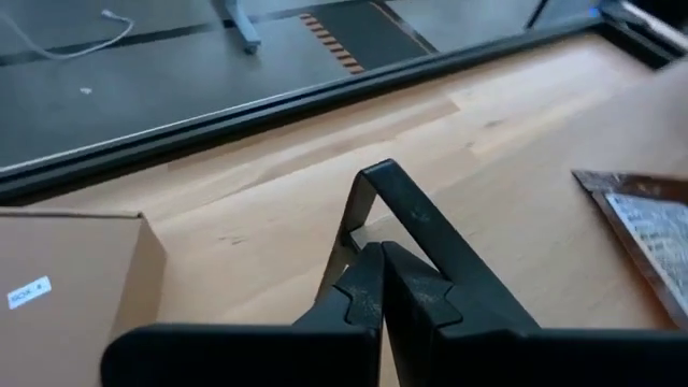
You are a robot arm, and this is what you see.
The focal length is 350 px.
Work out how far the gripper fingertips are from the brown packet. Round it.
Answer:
The fingertips are 12 centimetres from the brown packet.
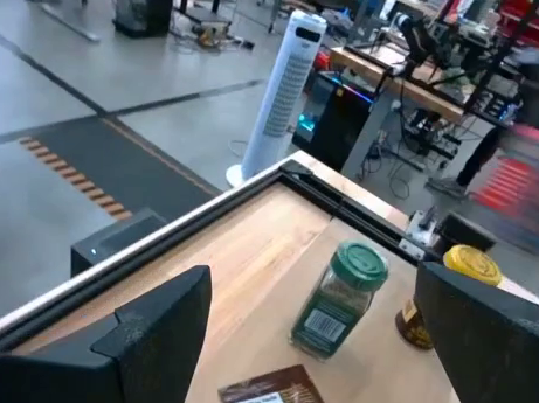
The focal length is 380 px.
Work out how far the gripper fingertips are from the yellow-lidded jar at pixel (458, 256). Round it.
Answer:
The fingertips are 28 centimetres from the yellow-lidded jar at pixel (458, 256).
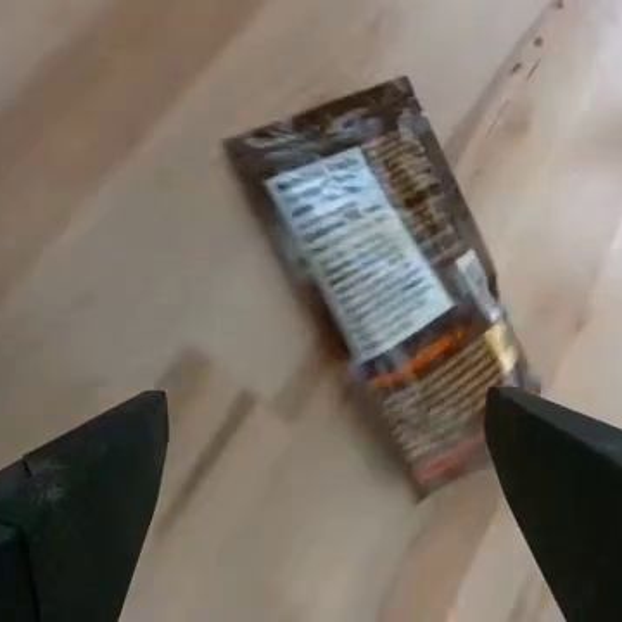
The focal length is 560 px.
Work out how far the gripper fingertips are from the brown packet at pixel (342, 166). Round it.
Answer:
The fingertips are 10 centimetres from the brown packet.
